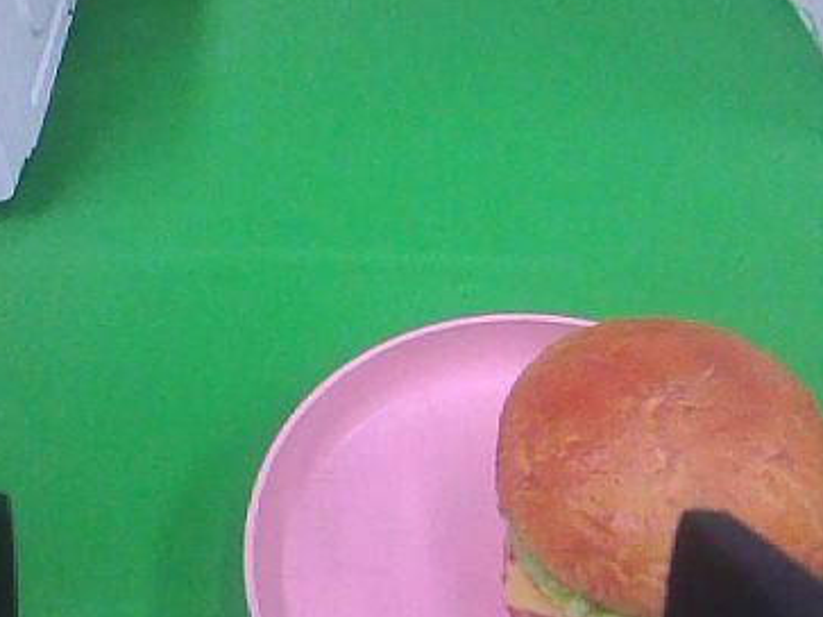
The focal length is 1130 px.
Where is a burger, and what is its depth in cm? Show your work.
Pixel: (635, 423)
Edge pixels: (505, 592), (816, 401)
Apparent size = √((816 - 505)² + (592 - 401)²) = 365 px
Actual size ≈ 11.2 cm
Distance = focal length · actual size / apparent size = 1130 · 11.2 / 365 = 34.7 cm
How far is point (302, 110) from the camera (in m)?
0.608
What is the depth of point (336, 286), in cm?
51.1
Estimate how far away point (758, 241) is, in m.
0.531
